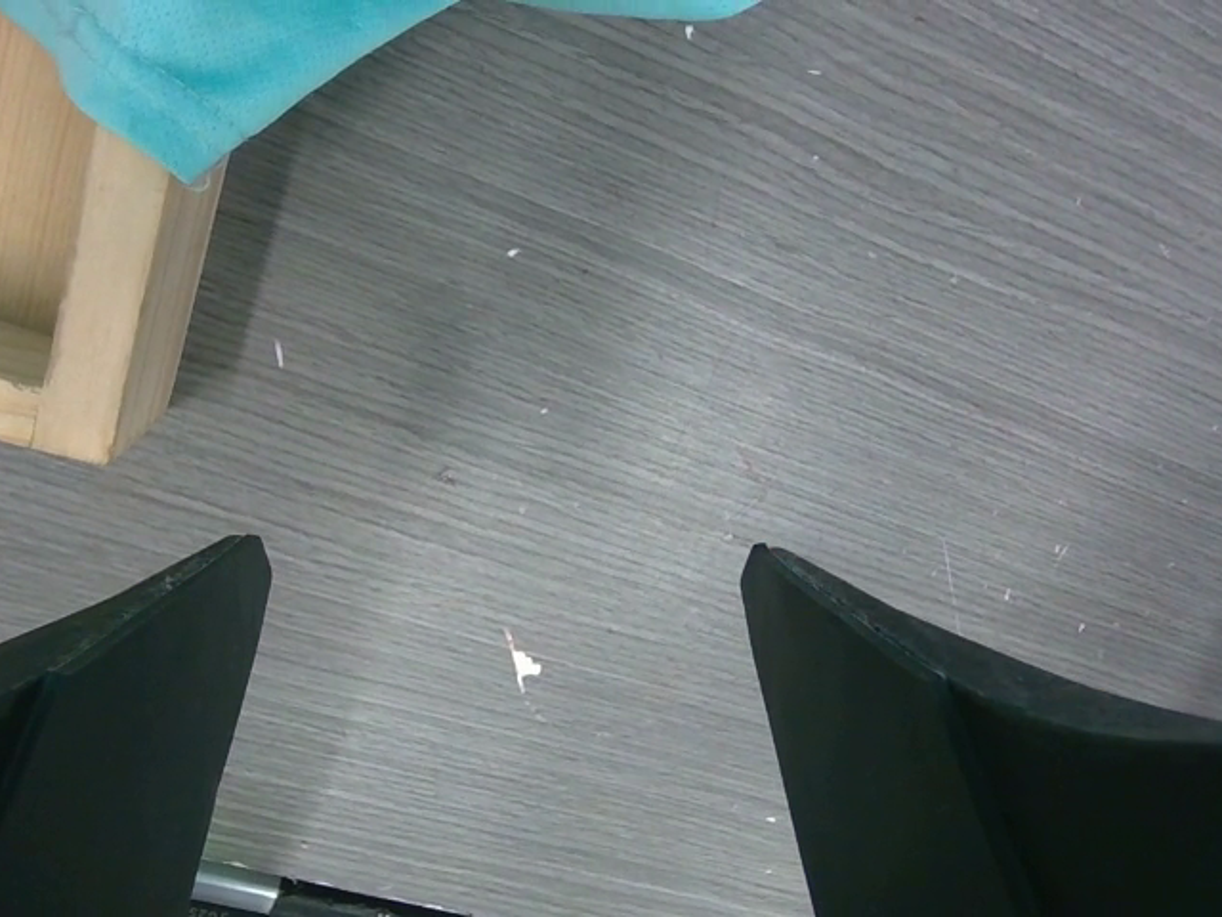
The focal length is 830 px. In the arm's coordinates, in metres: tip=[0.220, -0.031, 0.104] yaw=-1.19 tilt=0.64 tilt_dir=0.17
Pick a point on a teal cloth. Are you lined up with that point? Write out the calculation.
Teal cloth: pixel (184, 71)
Spot straight below the gripper: (454, 448)
Error right in the image ≈ -0.053 m
Error up in the image ≈ 0.087 m
Image right, in the arm's axes = (cos(yaw), sin(yaw)) = (cos(-1.19), sin(-1.19)) = (0.372, -0.928)
Image up, in the arm's axes = (-sin(yaw), cos(yaw)) = (0.928, 0.372)
Move = error right * image right + error up * image up = -0.053 * (0.372, -0.928) + 0.087 * (0.928, 0.372) = (0.061, 0.082) m
Goal = tip + move = (0.220, -0.031) + (0.061, 0.082) = (0.281, 0.051) m
Distance to move = sqrt(0.061^2 + 0.082^2) = 0.102 m
Lined up (within 0.02 m)? 0.102 >= 0.02, so no
